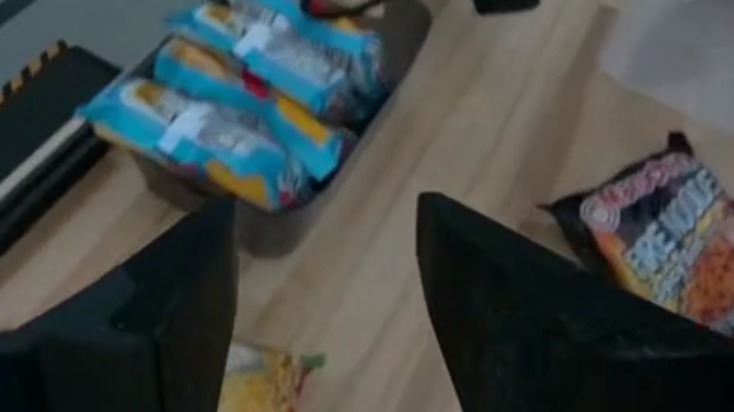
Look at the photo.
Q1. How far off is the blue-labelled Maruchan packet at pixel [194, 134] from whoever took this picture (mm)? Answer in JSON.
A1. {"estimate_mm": 294}

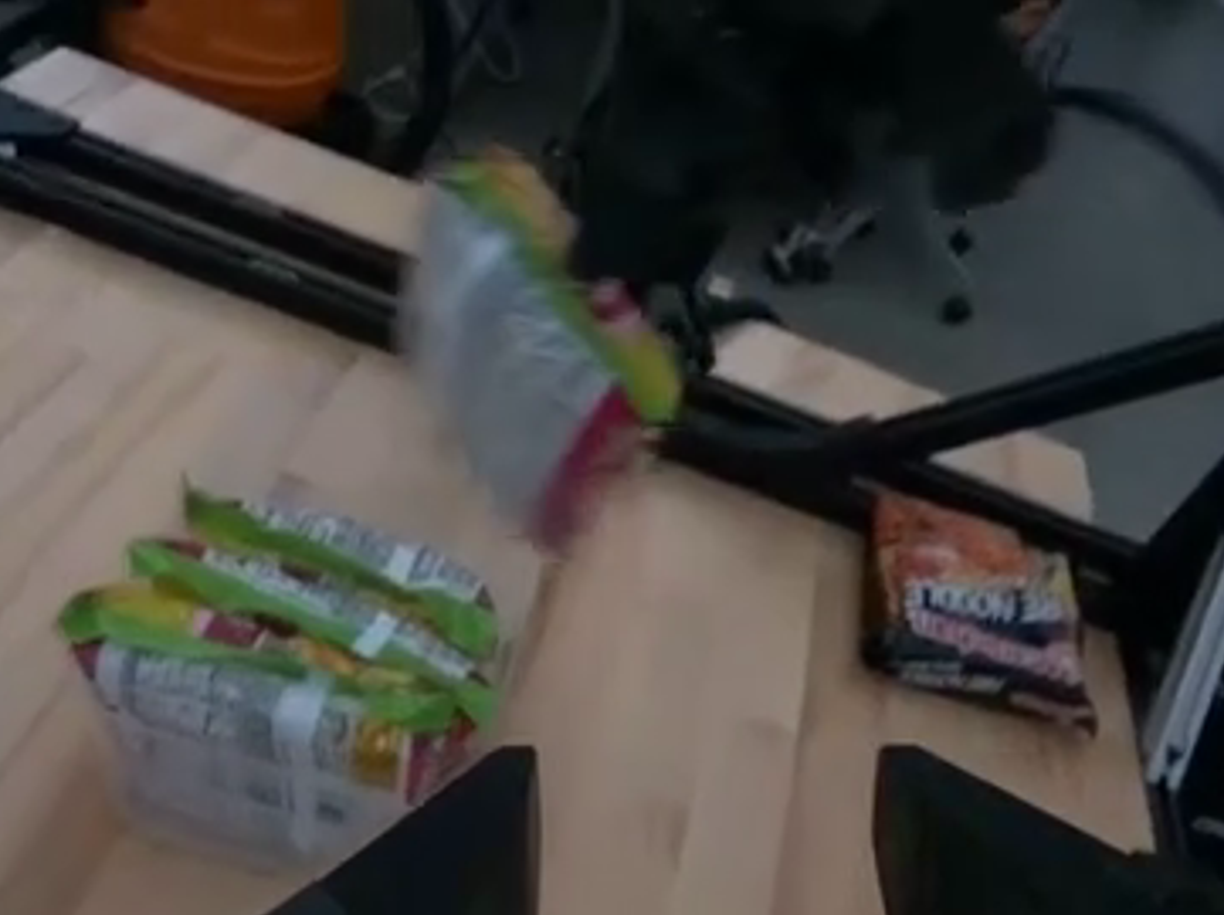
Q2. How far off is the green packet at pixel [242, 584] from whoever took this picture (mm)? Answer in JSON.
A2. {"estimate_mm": 333}

